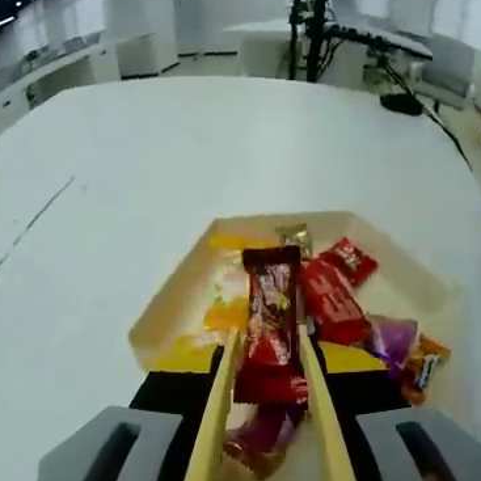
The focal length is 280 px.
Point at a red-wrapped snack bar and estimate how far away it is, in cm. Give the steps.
Location: (344, 257)
Endpoints: (331, 247), (367, 276)
Size in pixels = sqrt((367 - 331)^2 + (276 - 247)^2) = 46 px
True size ≈ 3.7 cm
Distance from the camera = focal length * true size / size in pixels = 280 * 3.7 / 46 = 22.5 cm
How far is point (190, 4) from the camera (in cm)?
326.0
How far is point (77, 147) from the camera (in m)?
0.389
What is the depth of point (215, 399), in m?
0.070
